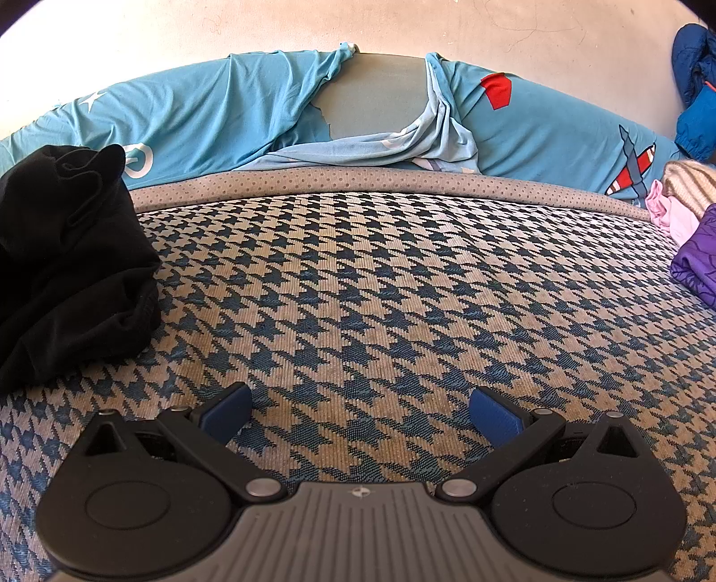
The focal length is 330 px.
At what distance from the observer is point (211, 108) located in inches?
11.95

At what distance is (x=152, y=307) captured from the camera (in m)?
0.17

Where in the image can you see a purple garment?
[698,264]

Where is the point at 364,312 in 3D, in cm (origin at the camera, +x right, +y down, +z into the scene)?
(0.2, 0.1, 19.3)

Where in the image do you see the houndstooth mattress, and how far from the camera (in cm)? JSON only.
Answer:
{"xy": [403, 291], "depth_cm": 20.7}

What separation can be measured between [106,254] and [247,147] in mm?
231

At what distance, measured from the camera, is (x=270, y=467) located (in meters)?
0.12

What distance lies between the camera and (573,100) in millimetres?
356

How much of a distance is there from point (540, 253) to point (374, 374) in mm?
193

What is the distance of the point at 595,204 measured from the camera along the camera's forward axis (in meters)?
0.37

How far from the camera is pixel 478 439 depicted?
132mm

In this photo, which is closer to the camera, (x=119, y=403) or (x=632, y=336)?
(x=119, y=403)

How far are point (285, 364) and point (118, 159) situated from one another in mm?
165

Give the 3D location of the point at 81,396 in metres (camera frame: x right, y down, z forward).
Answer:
(-0.158, 0.048, 0.135)

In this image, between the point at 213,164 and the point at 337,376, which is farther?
the point at 213,164

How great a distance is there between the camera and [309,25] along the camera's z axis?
0.32m

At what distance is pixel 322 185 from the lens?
1.075ft

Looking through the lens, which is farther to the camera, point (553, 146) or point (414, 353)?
point (553, 146)

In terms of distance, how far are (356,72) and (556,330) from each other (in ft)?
1.11
